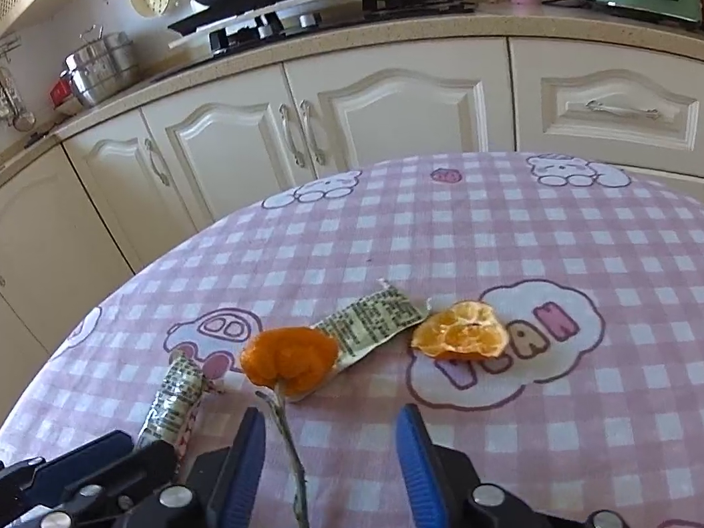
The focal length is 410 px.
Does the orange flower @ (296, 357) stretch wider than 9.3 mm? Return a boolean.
true
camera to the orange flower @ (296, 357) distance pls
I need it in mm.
152 mm
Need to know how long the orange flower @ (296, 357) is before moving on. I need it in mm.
34 mm
